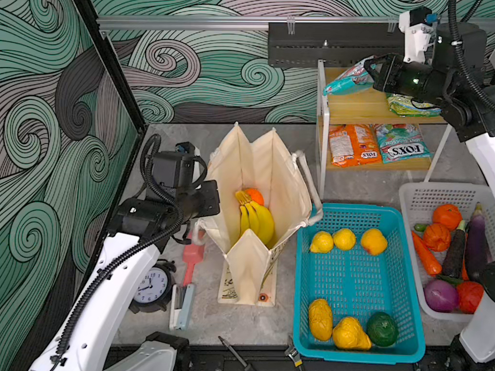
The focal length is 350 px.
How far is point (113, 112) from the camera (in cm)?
110.3
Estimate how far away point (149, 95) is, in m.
1.191
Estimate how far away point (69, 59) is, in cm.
88.8
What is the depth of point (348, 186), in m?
1.075
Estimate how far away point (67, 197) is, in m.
0.884
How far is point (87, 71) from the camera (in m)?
0.968
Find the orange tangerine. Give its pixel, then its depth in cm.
(254, 194), 98.2 cm
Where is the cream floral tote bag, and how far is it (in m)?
(266, 190), 1.043 m
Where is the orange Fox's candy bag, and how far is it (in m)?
(350, 145), 0.936 m
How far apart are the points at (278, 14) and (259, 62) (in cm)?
16.1
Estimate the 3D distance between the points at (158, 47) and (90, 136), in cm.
32.4
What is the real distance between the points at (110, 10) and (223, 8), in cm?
30.8
